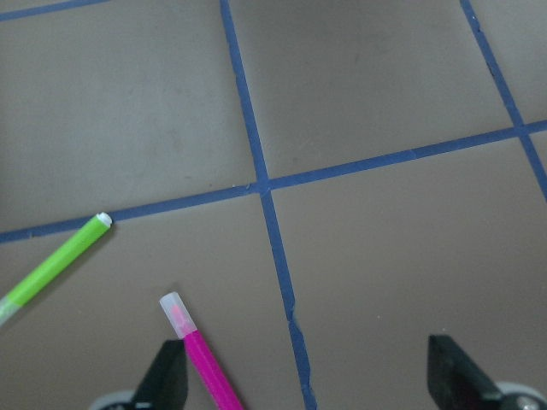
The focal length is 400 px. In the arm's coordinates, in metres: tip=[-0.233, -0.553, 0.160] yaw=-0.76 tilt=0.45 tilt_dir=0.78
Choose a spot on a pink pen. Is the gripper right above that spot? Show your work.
Pink pen: pixel (219, 388)
Where the gripper would land: (290, 345)
Error right in the picture ≈ -0.054 m
Error up in the picture ≈ -0.028 m
Picture right, in the arm's axes = (cos(yaw), sin(yaw)) = (cos(-0.76), sin(-0.76)) = (0.725, -0.689)
Picture up, in the arm's axes = (-sin(yaw), cos(yaw)) = (0.689, 0.725)
Move = error right × picture right + error up × picture up = -0.054 × (0.725, -0.689) + (-0.028) × (0.689, 0.725) = (-0.058, 0.017) m
Goal = tip + move = (-0.233, -0.553) + (-0.058, 0.017) = (-0.291, -0.536) m
Distance to move = √((-0.058)² + 0.017²) = 0.060 m
Lined up (within 0.02 m)? 0.060 ≥ 0.02, so no
